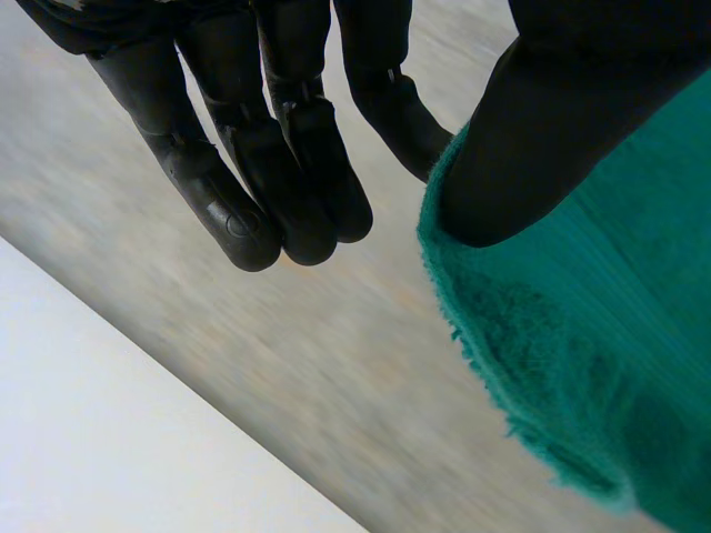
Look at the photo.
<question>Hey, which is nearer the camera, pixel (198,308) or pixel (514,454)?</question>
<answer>pixel (514,454)</answer>
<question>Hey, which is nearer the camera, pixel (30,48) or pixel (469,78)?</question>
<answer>pixel (469,78)</answer>
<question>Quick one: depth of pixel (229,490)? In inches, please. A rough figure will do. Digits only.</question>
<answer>22</answer>
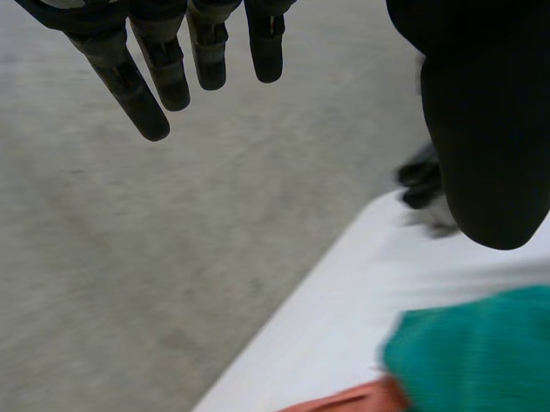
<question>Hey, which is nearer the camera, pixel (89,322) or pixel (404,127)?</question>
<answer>pixel (89,322)</answer>
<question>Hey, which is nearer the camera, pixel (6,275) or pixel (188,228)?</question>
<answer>pixel (6,275)</answer>
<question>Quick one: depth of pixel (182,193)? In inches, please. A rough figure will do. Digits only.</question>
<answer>26</answer>
